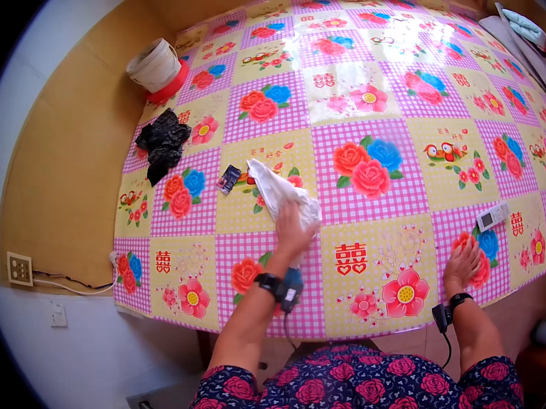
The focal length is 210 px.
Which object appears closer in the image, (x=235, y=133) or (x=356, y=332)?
(x=356, y=332)

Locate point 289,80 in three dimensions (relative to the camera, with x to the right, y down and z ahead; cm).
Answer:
(5.1, -47.8, 70.4)

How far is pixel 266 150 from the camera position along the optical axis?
63.5 cm

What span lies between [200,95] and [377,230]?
0.912 m

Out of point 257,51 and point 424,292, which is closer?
point 424,292

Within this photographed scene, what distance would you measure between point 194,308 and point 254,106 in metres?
0.726

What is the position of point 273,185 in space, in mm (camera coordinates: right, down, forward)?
(2, -52, 580)

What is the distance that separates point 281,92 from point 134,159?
752mm

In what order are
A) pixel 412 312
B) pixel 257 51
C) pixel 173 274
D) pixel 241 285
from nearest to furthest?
pixel 412 312 < pixel 241 285 < pixel 173 274 < pixel 257 51

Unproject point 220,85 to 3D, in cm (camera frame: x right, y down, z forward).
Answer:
(-25.0, -53.4, 82.1)

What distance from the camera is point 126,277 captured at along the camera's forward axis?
0.695m

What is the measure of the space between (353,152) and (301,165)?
6.06 inches

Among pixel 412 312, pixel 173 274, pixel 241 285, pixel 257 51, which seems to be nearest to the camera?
pixel 412 312

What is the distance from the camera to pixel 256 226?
0.588 m

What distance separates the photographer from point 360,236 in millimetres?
493

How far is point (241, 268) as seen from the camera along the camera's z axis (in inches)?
22.30

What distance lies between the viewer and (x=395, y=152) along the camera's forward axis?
0.517 meters

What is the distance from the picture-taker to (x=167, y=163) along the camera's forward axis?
0.743m

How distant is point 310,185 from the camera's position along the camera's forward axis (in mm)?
567

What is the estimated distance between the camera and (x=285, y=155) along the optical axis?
613 millimetres

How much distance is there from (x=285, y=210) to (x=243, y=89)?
0.556 m

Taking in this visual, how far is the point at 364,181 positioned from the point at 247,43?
3.177 feet

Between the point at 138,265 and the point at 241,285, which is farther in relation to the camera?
the point at 138,265
